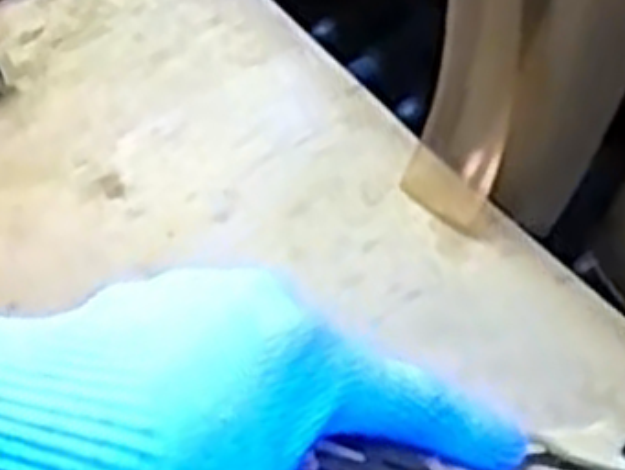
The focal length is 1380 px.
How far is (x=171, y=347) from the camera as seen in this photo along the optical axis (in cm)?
41.1

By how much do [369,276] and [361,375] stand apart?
0.656ft

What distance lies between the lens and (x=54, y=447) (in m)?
0.39

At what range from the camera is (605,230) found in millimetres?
616

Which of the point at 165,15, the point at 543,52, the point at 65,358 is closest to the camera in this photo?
the point at 65,358

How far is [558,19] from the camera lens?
1.892ft

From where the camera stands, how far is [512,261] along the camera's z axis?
63.4 cm

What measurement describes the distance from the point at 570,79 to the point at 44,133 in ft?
0.83

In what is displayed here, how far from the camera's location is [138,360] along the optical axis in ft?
1.34

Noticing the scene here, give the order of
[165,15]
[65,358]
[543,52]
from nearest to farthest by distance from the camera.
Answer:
[65,358], [543,52], [165,15]

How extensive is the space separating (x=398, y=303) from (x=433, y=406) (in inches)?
7.03

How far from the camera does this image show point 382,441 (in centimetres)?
43.7

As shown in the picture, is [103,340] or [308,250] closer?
[103,340]

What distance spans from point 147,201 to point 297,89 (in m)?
0.10

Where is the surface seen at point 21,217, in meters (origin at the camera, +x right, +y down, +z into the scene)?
(-0.135, -0.008, 0.637)

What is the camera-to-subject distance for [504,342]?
23.74 inches

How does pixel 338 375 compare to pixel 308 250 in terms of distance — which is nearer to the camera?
pixel 338 375

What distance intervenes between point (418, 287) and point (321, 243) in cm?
4.9

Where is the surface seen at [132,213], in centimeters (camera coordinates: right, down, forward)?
(-8.4, -1.0, 64.4)

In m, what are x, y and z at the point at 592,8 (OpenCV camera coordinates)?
(0.113, -0.091, 0.563)

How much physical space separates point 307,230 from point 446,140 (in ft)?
0.26

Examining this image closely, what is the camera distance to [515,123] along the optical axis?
62.3cm

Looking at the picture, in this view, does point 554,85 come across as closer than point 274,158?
Yes
